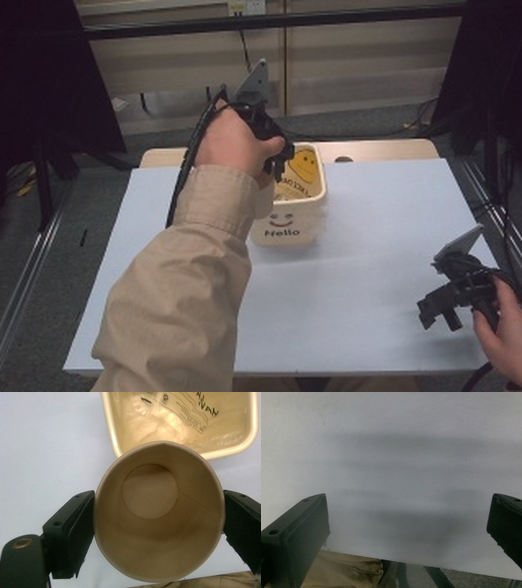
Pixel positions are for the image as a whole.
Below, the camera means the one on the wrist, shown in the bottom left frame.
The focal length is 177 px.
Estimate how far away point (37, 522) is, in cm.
34.2
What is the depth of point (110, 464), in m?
0.331
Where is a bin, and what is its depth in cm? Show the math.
Position in the image: (250, 437)
Opposite edges: (107, 425), (257, 425)
Size in pixels = 257 - 107 = 150 px
Actual size: about 16.1 cm
Depth = focal length * actual size / size in pixels = 177 * 16.1 / 150 = 19.0 cm
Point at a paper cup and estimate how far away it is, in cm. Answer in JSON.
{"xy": [157, 510], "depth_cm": 17.0}
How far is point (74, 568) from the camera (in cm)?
7.0
